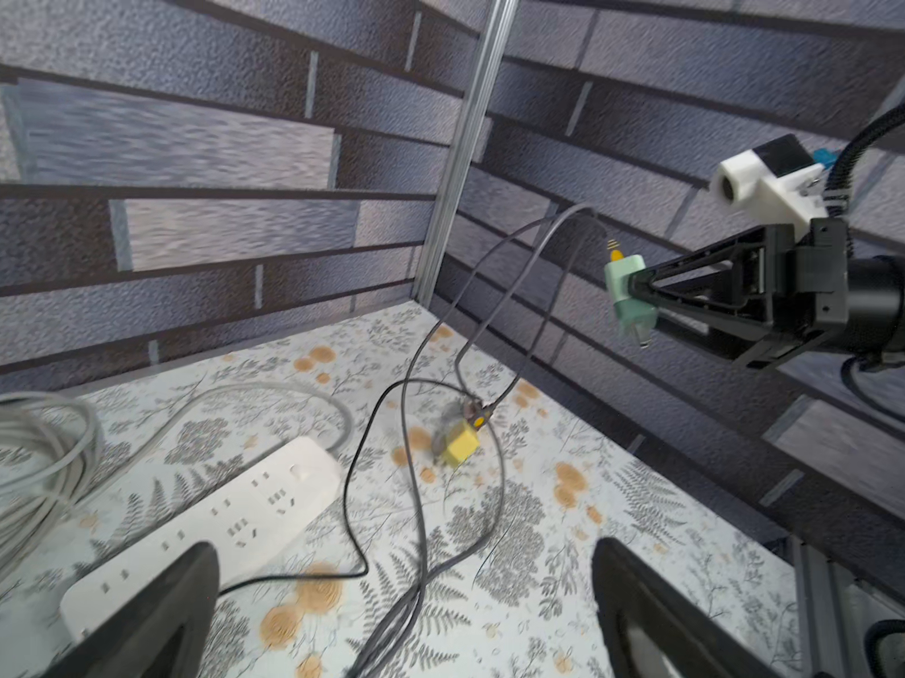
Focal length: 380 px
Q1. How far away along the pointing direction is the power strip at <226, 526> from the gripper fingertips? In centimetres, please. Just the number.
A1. 16.7

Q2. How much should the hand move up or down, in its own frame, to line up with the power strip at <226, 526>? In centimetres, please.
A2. down by 19.9

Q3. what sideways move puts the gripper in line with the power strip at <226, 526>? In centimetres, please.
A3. left by 15.1

